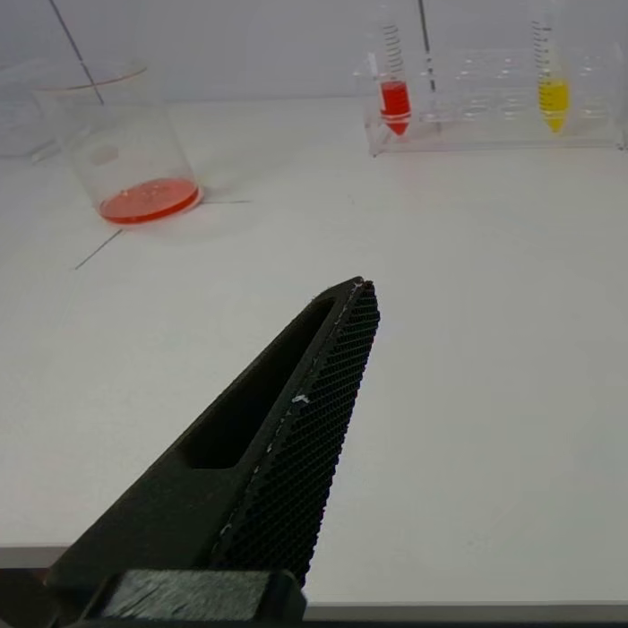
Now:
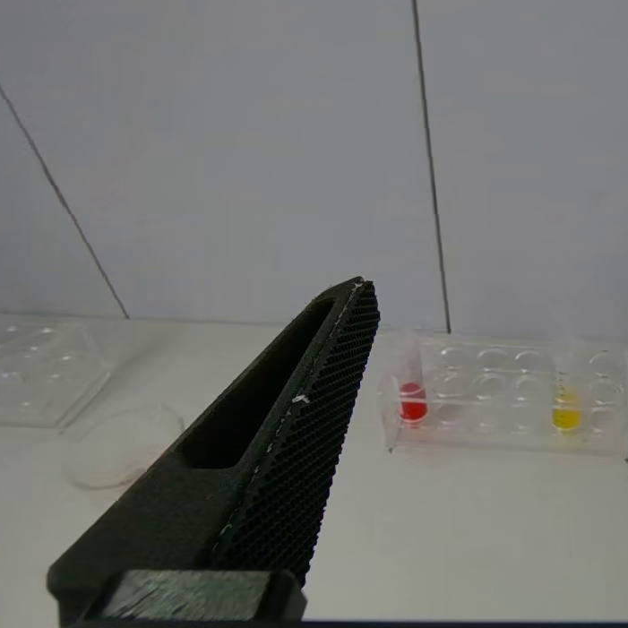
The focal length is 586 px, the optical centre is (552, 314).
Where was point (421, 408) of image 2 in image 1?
[403, 100]
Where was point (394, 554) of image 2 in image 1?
[380, 209]
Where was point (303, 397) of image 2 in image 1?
on the gripper
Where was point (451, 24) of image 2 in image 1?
out of view
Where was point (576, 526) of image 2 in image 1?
[570, 186]
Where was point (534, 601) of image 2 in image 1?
[527, 227]
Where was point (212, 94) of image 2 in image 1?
out of view
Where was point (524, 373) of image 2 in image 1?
[511, 100]
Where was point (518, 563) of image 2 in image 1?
[509, 208]
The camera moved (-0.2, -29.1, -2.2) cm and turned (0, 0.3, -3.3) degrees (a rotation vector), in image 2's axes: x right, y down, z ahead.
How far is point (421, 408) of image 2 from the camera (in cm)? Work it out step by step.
Same point in image 1: (403, 100)
Lens distortion: small
With the camera's turn undone = (403, 100) rotated by (0, -0.3, 3.3) degrees = (412, 91)
Shift in y = 91 - 408 = -317 px
Pixels from centre = 91 - 314 = -223 px
Depth = (focal length * move down - pixels from centre * move ahead) / shift = (586 * (-29.1) - (-223) * (-2.2)) / (-317) = (-17052.6 - 490.6) / (-317) = -17543.2 / (-317) = 55.3 cm
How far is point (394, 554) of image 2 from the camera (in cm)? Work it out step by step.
Same point in image 1: (380, 209)
Lens distortion: small
With the camera's turn undone = (380, 209) rotated by (0, -0.3, 3.3) degrees = (383, 199)
Shift in y = 199 - 554 = -355 px
Pixels from centre = 199 - 314 = -115 px
Depth = (focal length * move down - pixels from centre * move ahead) / shift = (586 * (-29.1) - (-115) * (-2.2)) / (-355) = (-17052.6 - 253) / (-355) = -17305.6 / (-355) = 48.7 cm
